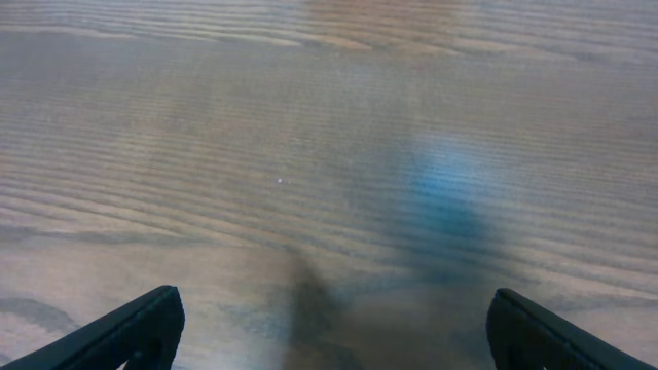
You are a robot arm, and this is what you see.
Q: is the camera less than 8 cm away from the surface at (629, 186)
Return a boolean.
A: False
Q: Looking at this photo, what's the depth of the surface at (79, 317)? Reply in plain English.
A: The camera sees the surface at (79, 317) at a depth of 18.4 cm.
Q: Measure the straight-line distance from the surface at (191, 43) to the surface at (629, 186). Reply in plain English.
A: Going straight from the surface at (191, 43) to the surface at (629, 186) covers 34.6 cm.
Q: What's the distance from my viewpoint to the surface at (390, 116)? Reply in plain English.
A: The camera is separated from the surface at (390, 116) by 23.9 cm.
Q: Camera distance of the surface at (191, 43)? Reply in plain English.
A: The surface at (191, 43) lies at roughly 29.8 cm from the camera.
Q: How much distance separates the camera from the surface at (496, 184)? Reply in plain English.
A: The surface at (496, 184) appears at a camera distance of 20.7 cm.
